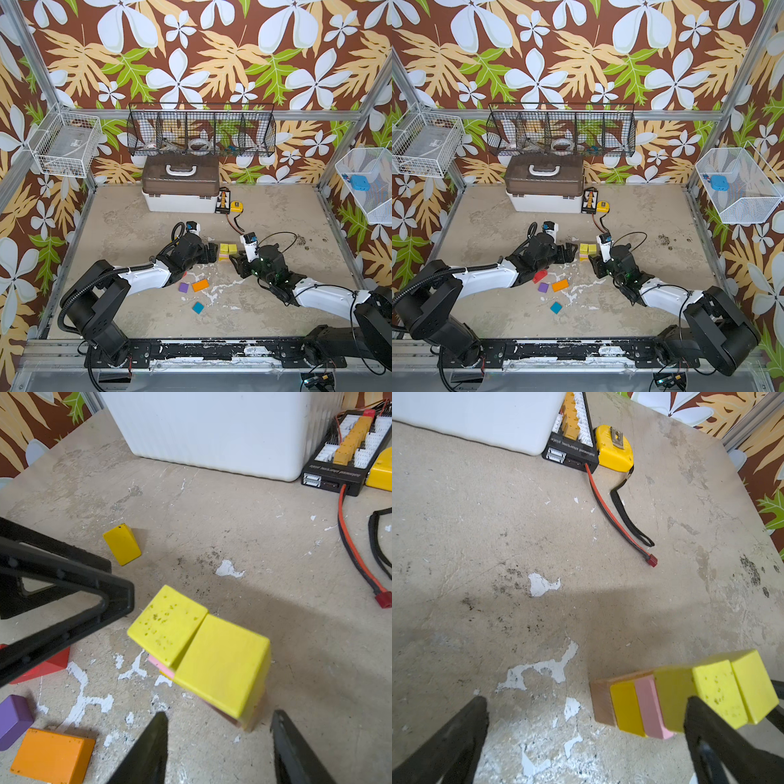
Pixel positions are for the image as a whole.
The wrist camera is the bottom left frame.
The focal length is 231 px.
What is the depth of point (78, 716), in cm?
20.2
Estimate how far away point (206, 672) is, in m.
0.09
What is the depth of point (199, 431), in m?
0.30
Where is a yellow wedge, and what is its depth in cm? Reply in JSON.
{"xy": [122, 543], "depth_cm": 28.2}
